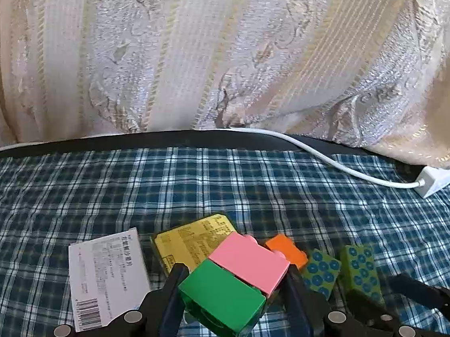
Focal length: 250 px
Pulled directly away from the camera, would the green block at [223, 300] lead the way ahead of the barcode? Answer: No.
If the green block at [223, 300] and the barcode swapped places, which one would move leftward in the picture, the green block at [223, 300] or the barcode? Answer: The green block.
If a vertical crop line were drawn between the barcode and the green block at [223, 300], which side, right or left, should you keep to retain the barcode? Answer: Left.
